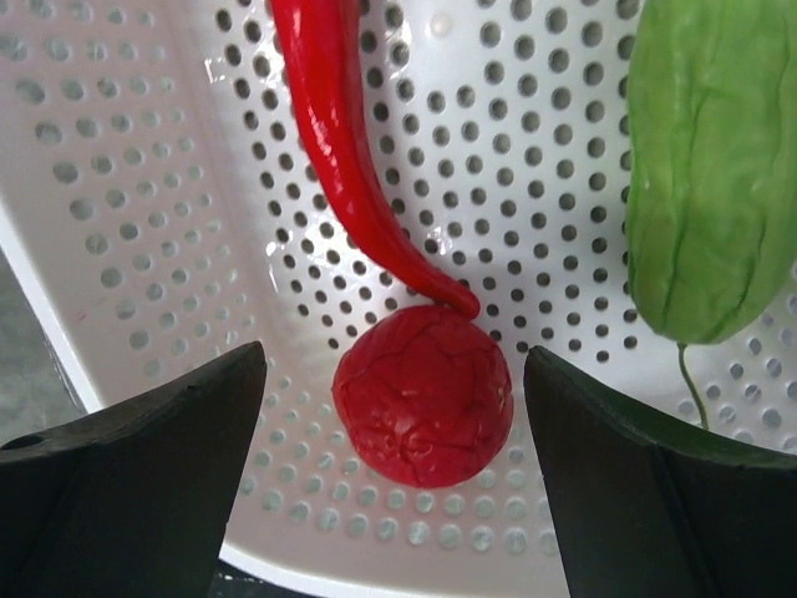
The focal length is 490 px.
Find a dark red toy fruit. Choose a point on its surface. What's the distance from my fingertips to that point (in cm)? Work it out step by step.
Where the fingertips would meet: pixel (390, 357), depth ≈ 14.9 cm
Dark red toy fruit: pixel (421, 389), depth ≈ 15.7 cm
Ahead = object depth - fingertip depth = 15.7 - 14.9 = 0.8 cm
Right of the fingertips ≈ 1.0 cm
Down from the fingertips ≈ 1.1 cm
Distance = sqrt(ahead^2 + right^2 + down^2) = sqrt(0.8^2 + 1.0^2 + 1.1^2) = 1.7 cm
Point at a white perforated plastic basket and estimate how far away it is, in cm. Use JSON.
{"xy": [172, 236], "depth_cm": 18.3}
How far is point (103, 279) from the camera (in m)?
0.158
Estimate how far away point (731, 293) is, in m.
0.137
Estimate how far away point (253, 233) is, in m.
0.212
